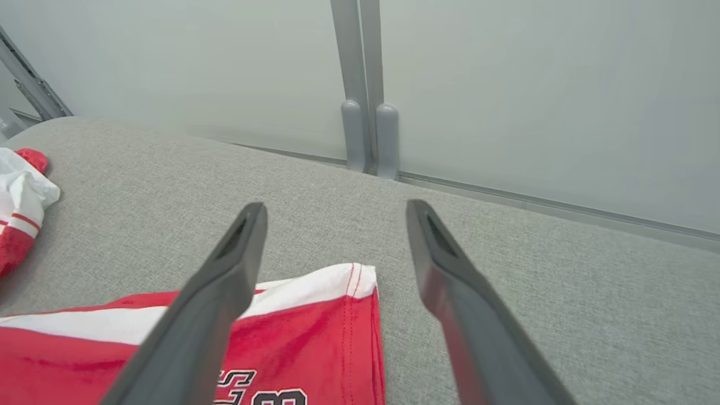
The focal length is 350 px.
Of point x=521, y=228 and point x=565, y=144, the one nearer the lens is point x=521, y=228.
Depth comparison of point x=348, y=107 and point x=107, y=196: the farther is point x=348, y=107.
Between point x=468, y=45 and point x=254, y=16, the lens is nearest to point x=468, y=45.
